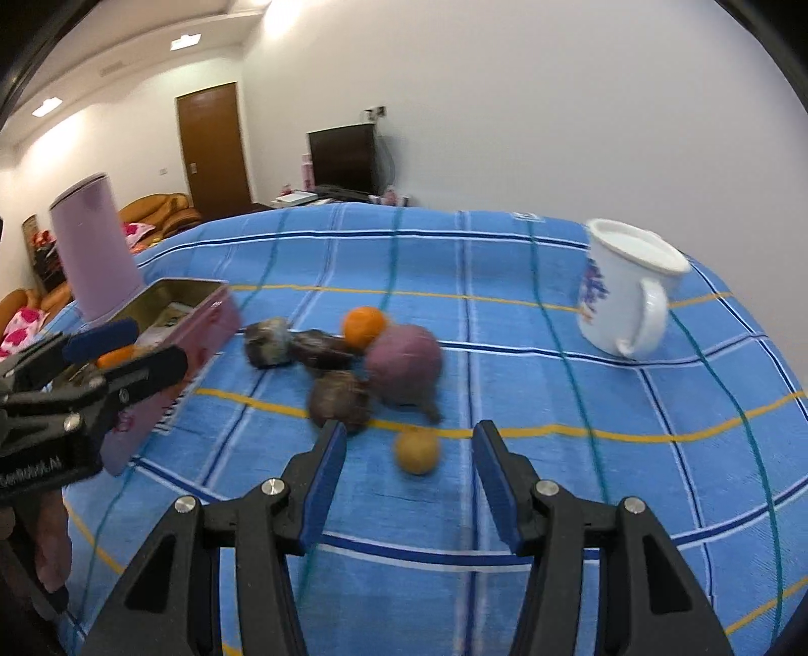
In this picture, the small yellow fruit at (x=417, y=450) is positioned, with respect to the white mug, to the left.
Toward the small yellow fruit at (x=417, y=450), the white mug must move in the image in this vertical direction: down.
